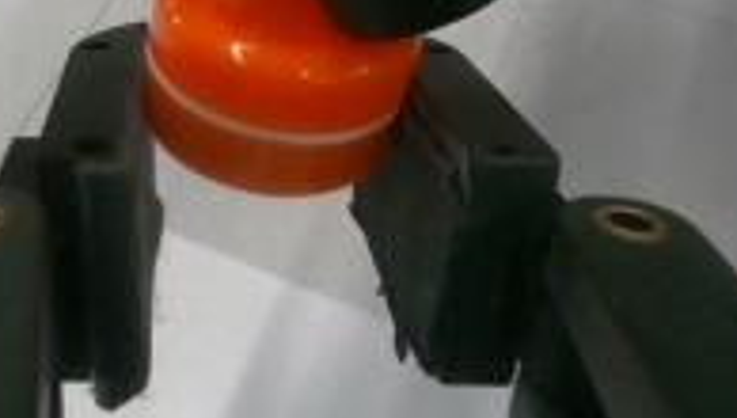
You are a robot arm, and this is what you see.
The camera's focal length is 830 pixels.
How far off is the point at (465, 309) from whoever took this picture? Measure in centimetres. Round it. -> 9 cm
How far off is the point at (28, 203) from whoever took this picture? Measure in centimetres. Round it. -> 7 cm
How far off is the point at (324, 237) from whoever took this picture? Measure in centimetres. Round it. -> 17 cm
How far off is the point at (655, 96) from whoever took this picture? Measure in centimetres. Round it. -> 20 cm
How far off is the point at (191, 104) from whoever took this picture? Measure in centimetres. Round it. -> 9 cm
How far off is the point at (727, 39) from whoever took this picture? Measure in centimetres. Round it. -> 21 cm
